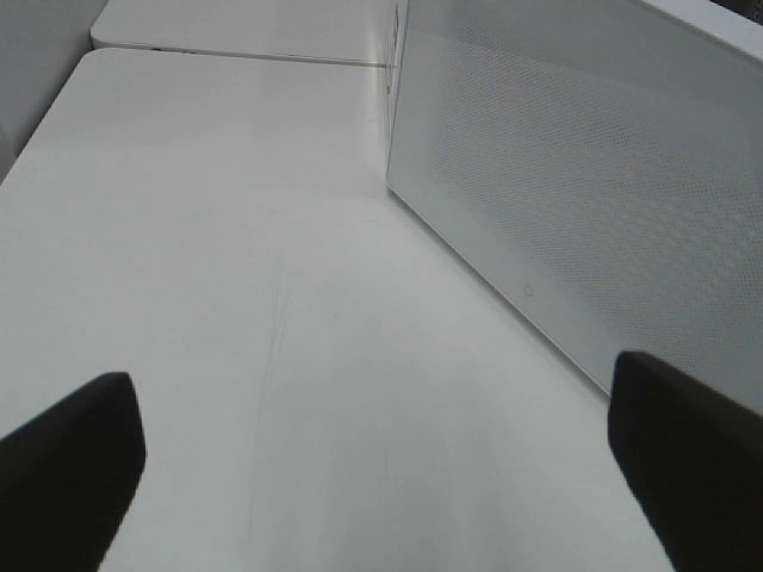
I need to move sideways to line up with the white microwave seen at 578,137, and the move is 0.125 m right.
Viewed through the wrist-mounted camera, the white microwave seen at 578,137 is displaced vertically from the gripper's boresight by 0.014 m up.
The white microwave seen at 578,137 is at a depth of 0.360 m.
